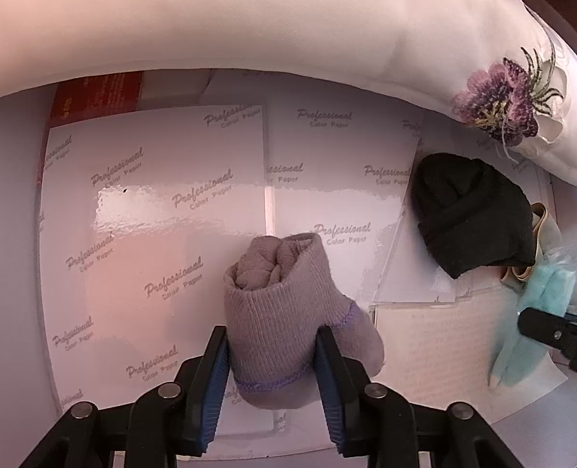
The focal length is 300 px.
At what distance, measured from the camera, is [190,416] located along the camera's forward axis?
0.063 m

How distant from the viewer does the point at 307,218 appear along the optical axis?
0.168 meters

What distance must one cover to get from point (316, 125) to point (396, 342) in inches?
5.68

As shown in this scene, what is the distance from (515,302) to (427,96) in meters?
0.196

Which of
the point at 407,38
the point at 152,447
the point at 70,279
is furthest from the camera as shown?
the point at 70,279

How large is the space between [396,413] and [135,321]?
0.462 ft

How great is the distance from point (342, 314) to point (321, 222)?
6.4 centimetres

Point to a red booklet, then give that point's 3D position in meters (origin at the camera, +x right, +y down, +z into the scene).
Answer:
[99,97], at (-0.123, -0.093, 0.153)

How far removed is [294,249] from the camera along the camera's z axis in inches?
4.61

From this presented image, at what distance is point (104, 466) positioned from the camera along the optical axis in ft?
0.153

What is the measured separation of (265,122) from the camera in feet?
0.556

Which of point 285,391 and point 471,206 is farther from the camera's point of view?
point 471,206

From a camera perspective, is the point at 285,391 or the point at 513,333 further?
the point at 513,333

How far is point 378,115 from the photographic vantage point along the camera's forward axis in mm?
183

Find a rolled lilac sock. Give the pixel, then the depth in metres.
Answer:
[282,300], 0.104 metres

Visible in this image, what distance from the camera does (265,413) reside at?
0.157 meters

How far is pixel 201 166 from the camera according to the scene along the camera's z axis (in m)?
0.161

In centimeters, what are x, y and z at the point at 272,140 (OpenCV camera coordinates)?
(-0.9, -5.5, 16.9)

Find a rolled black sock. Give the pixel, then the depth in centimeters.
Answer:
[471, 218], 15.4 centimeters

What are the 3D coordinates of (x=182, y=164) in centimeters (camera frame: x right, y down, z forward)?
(-6.0, -4.0, 15.9)
